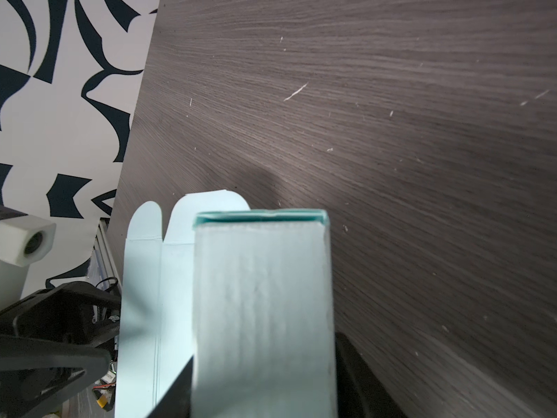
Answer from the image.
the point at column 201, row 35 camera range: 31.6 cm.
distance camera to the point at column 174, row 275: 20.6 cm.
the point at column 72, row 166 z distance from camera: 51.6 cm.
farther from lens, the point at column 194, row 39 or the point at column 339, row 160: The point at column 194, row 39.
the point at column 242, row 61 z distance from camera: 24.8 cm.
depth to the point at column 382, row 193: 14.0 cm.
the point at column 174, row 275 → the point at column 201, row 35 length: 29.5 cm.
straight-line distance the point at column 72, row 166 to the point at column 194, row 39: 41.1 cm.
